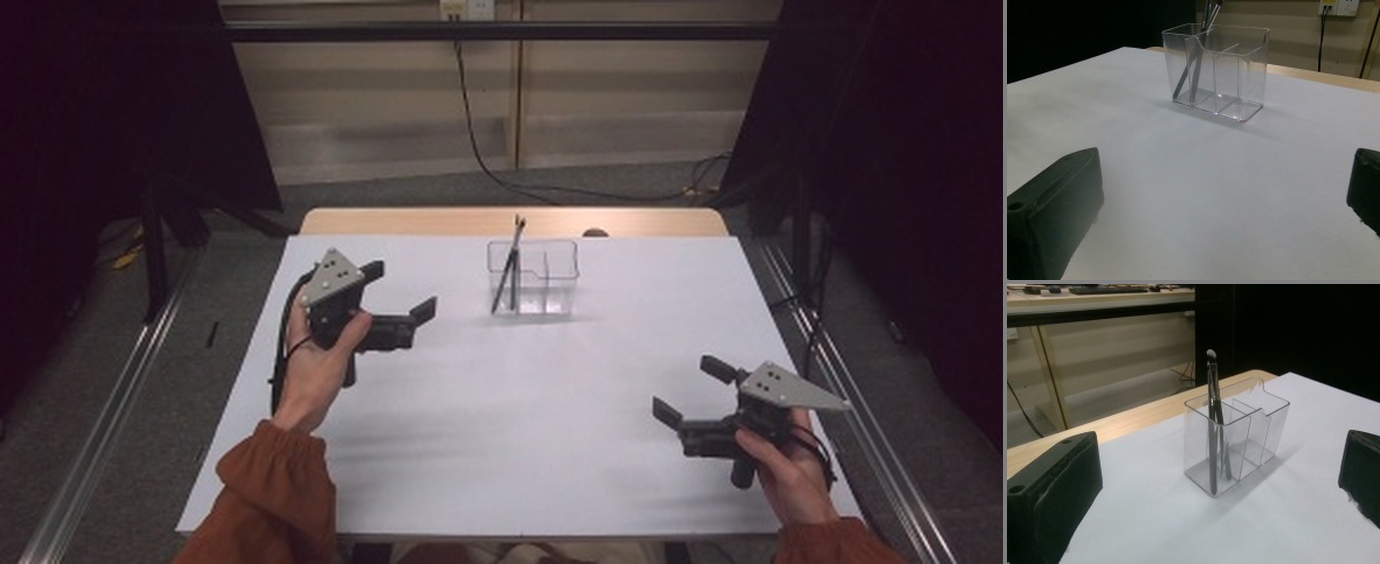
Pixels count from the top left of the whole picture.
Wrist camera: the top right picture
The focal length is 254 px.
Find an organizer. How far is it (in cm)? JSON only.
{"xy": [1218, 70], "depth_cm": 29.9}
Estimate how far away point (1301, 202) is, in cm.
20.8
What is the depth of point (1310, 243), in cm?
17.8
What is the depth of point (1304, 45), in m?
1.392
